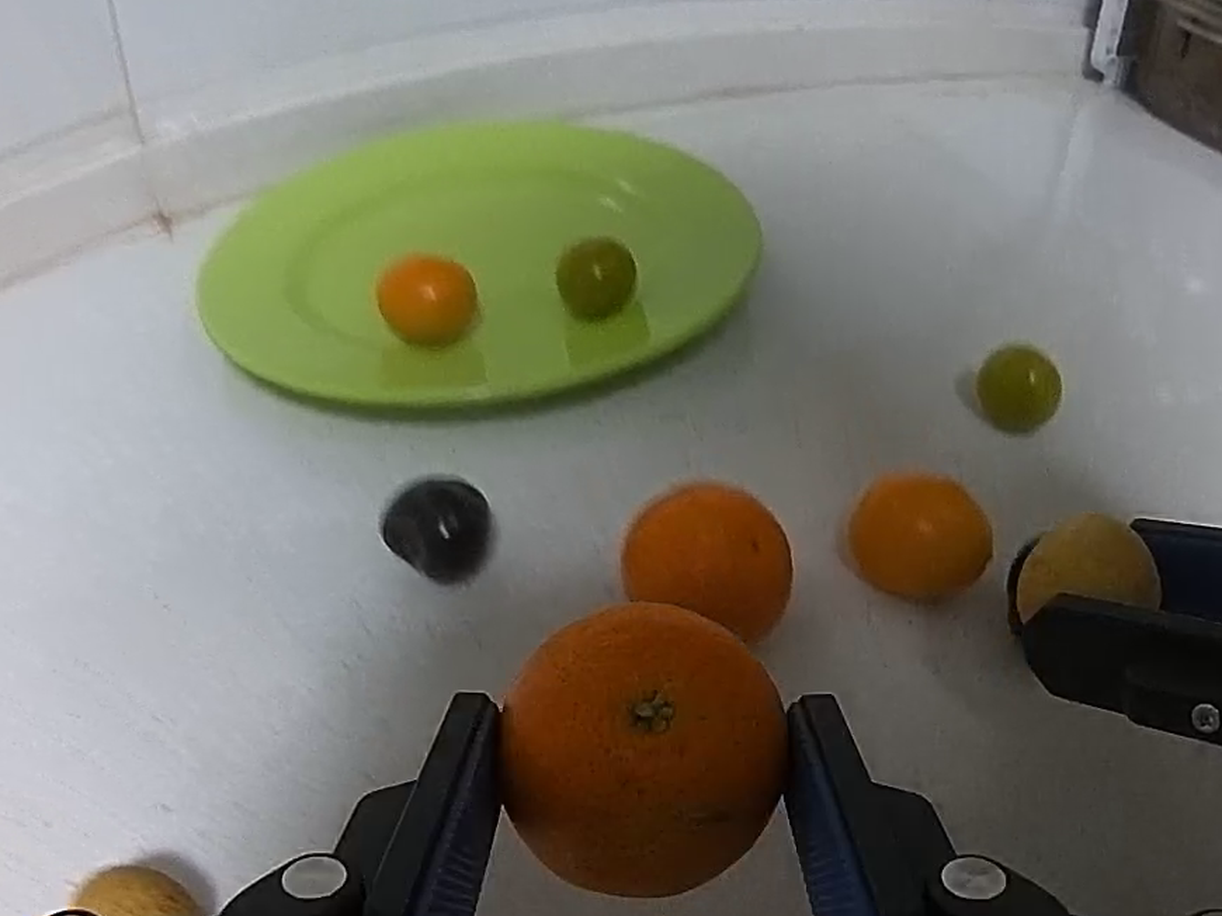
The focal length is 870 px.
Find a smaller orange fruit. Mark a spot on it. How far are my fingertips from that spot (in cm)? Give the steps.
Where the fingertips would meet: pixel (641, 722), depth ~ 13.1 cm
Smaller orange fruit: pixel (920, 541), depth ~ 20.2 cm
Ahead = object depth - fingertip depth = 20.2 - 13.1 = 7.1 cm
Right of the fingertips ~ 6.8 cm
Down from the fingertips ~ -2.4 cm
Distance = sqrt(ahead**2 + right**2 + down**2) = sqrt(7.1**2 + 6.8**2 + (-2.4)**2) = 10.1 cm
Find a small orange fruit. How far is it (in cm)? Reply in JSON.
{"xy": [639, 750], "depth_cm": 9.4}
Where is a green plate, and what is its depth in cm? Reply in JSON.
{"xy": [499, 200], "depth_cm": 36.3}
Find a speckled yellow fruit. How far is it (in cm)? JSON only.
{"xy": [1092, 554], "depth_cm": 14.0}
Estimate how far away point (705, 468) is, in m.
0.252
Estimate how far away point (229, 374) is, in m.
0.283
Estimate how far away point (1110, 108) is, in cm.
56.0
